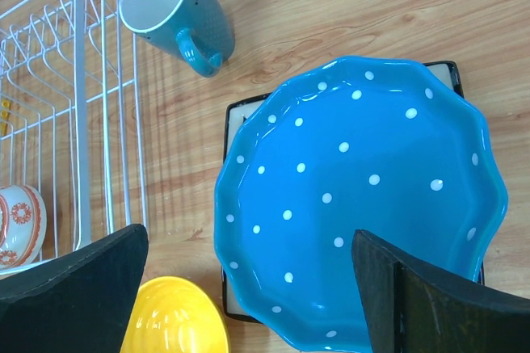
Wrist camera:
(1) Poking the blue-dotted plate at [361, 153] so it moves away from the image's vertical centre line: right or left side?
Solution: left
(2) Of two statements, 'the red-and-white patterned bowl at [4, 245] is left of the centre' and 'the red-and-white patterned bowl at [4, 245] is right of the centre', which is false, the first or the second?
Solution: the second
(3) If you faced the camera, which of your ears, right or left, would be farther from the red-and-white patterned bowl at [4, 245]?
Solution: left
